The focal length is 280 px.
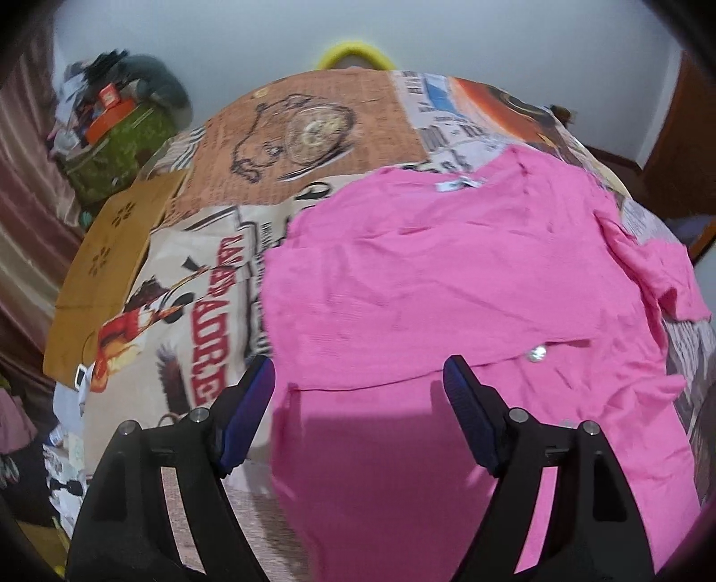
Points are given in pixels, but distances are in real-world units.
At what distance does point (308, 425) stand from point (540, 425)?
0.12m

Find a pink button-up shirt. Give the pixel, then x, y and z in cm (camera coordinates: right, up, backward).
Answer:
(447, 286), at (5.7, 0.2, -17.1)

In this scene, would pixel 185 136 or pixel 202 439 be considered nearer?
pixel 202 439

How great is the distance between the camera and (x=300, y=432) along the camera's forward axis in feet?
0.46

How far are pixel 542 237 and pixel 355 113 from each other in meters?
0.35

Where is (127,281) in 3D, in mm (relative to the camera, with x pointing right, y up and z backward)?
(-392, 13, -342)

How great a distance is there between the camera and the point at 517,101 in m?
0.41

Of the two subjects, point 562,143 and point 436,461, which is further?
point 562,143

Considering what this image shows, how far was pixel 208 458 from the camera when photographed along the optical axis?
54 mm

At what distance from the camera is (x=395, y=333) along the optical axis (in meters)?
0.17

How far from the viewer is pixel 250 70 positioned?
0.92m

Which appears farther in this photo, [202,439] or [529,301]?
[529,301]

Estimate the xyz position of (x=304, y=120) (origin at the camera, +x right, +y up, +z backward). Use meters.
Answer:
(-0.095, 0.293, -0.406)

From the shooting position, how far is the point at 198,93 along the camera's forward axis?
957 mm

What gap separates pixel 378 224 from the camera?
8.94 inches

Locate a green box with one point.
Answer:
[112, 134]

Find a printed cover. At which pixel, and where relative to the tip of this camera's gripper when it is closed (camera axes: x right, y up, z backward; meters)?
[313, 130], offset (-0.077, 0.299, -0.270)

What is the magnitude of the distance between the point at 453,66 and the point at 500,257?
4.322 feet

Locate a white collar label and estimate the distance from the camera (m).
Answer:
[456, 185], 0.253 m

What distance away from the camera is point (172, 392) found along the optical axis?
0.17m

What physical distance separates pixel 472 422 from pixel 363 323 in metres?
0.10
